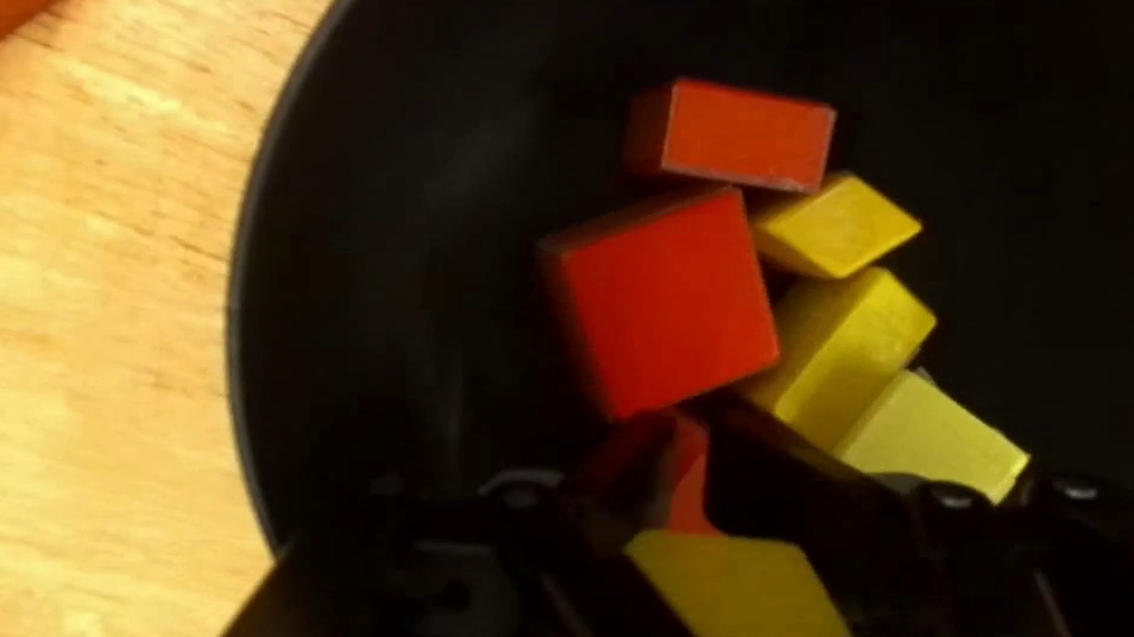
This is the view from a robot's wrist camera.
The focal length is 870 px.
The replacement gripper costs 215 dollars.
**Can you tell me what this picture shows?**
Several red and yellow blocks sit in a round black container on a light wooden surface, with dark gripper parts along the bottom edge.

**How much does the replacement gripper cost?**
215 dollars

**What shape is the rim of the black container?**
Its rim is curved, like part of a circle.

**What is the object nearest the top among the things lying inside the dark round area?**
A red block

